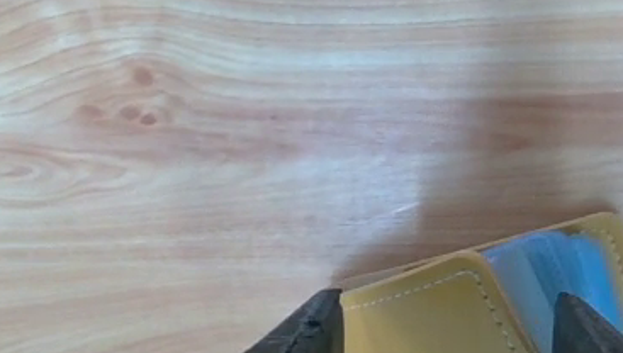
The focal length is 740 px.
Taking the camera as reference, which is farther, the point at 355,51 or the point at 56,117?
the point at 56,117

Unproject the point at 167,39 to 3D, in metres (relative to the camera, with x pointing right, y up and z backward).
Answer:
(-0.036, 0.035, -0.206)

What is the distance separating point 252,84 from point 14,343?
0.112m

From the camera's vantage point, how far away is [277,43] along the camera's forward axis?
0.643 ft

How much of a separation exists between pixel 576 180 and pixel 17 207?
158 millimetres

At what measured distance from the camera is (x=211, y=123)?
0.206 metres

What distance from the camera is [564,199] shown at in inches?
7.07

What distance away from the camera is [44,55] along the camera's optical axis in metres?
0.218

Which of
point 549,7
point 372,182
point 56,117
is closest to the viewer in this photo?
point 549,7

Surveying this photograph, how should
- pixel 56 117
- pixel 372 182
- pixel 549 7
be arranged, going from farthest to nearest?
pixel 56 117
pixel 372 182
pixel 549 7

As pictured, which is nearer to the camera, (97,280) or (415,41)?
(415,41)

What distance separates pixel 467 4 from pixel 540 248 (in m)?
0.062

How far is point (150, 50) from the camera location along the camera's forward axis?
20.8 centimetres

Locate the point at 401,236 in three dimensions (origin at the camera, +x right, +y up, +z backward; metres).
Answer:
(0.024, -0.016, -0.195)

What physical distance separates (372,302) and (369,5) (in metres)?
0.074

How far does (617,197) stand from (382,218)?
61mm

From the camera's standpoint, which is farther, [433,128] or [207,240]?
[207,240]

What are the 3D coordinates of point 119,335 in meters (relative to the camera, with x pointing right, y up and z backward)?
(-0.055, -0.047, -0.228)

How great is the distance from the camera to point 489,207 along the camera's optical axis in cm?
18.6

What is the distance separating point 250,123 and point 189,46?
0.025 metres

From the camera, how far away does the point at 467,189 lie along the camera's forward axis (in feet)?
0.614

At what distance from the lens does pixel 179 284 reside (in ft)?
0.717

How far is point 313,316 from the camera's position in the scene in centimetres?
12.8
